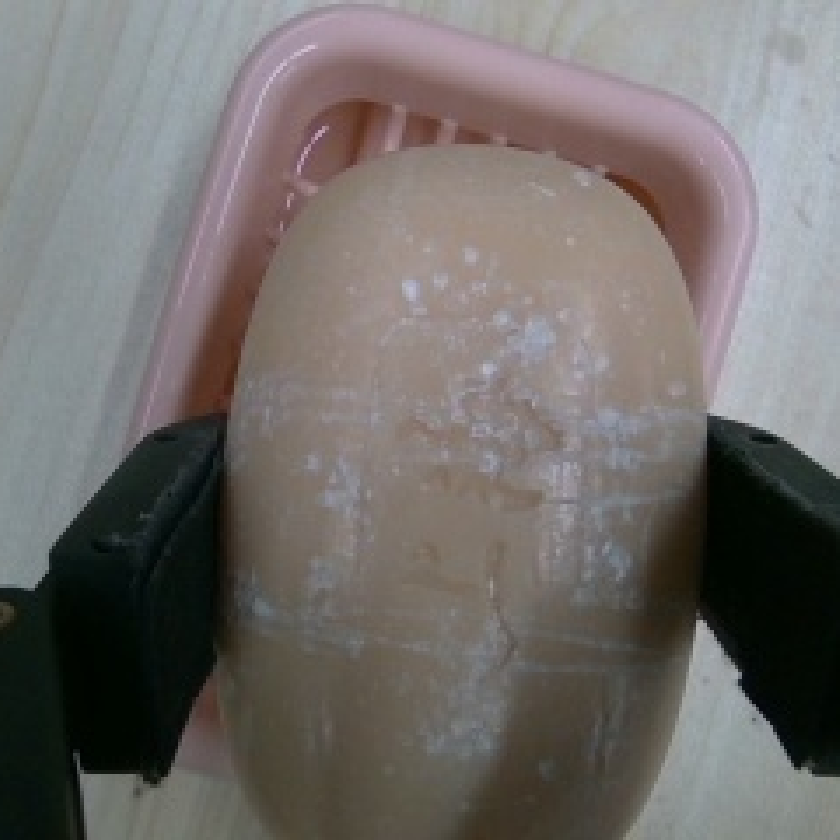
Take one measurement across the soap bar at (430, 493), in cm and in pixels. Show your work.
Physical size ≈ 5.0 cm
Opposite edges: (225, 484), (700, 505)
Size in pixels = √((700 − 225)² + (505 − 484)²) = 475 px
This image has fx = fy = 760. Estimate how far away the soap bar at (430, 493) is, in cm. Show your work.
Depth = focal length × physical size ÷ size in pixels = 760 × 5.0 ÷ 475 = 8.0 cm
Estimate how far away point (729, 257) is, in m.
0.122
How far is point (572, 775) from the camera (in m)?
0.074
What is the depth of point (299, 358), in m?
0.077
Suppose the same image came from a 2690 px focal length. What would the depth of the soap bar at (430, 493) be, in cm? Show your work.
Depth = focal length × physical size ÷ size in pixels = 2690 × 5.0 ÷ 475 = 28.3 cm
